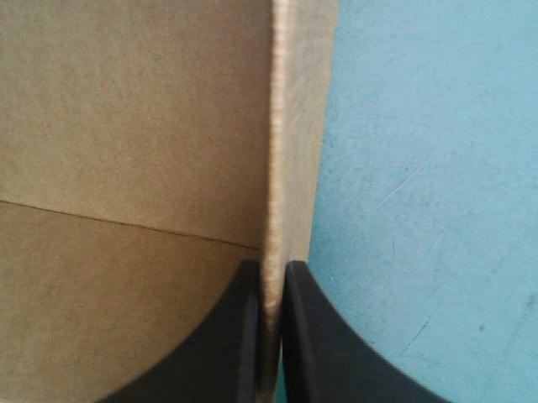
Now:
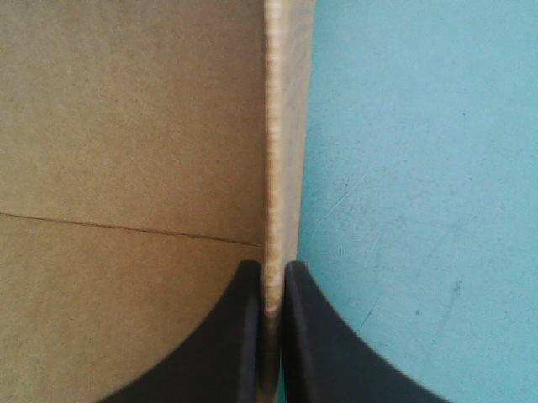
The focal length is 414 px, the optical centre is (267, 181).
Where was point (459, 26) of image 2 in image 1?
out of view
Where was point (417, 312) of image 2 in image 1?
[481, 327]
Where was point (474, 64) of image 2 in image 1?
out of view
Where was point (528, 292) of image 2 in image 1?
out of view
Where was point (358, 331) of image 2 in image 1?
[409, 345]
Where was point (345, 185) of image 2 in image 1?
[405, 169]
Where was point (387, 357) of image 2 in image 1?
[442, 377]
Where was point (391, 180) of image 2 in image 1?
[462, 167]
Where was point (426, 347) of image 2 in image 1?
[488, 368]
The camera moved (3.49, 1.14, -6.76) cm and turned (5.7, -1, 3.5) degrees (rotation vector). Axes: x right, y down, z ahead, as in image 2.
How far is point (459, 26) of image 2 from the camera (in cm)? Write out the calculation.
In image 1: out of view, so can't triangulate
Depth by eye: about 38.0 cm
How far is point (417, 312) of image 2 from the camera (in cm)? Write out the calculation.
In image 1: (481, 327)
Lens distortion: small
Without the rotation = (481, 327) rotated by (-5.7, 1, -3.5) degrees = (509, 362)
Shift in x = 509 - 417 = 92 px
Pixels from centre = 509 - 267 = 242 px
Depth = (focal length * move right - pixels from centre * move ahead) / shift = (414 * 3.49 - 242 * (-6.76)) / 92 = (1444.86 - (-1635.92)) / 92 = 3080.78 / 92 = 33.5 cm
